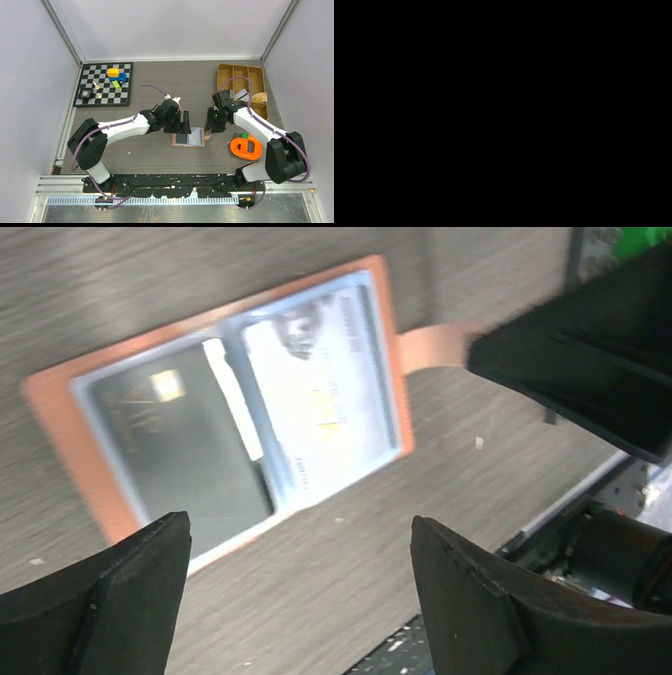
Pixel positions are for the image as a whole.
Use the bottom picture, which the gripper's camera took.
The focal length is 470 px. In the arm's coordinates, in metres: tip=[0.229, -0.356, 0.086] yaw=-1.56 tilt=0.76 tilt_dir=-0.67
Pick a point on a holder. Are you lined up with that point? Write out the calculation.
Holder: at (55, 428)
Where the gripper would land if it went straight down: (222, 471)
Error right in the picture ≈ -0.061 m
Error up in the picture ≈ 0.026 m
Picture right, in the arm's axes = (cos(yaw), sin(yaw)) = (cos(-1.56), sin(-1.56)) = (0.011, -1.000)
Picture up, in the arm's axes = (-sin(yaw), cos(yaw)) = (1.000, 0.011)
Move = error right × picture right + error up × picture up = -0.061 × (0.011, -1.000) + 0.026 × (1.000, 0.011) = (0.025, 0.061) m
Target = tip + move = (0.229, -0.356) + (0.025, 0.061) = (0.254, -0.295) m
Distance to move = √(0.025² + 0.061²) = 0.066 m
Lined up (within 0.02 m)? 0.066 ≥ 0.02, so no
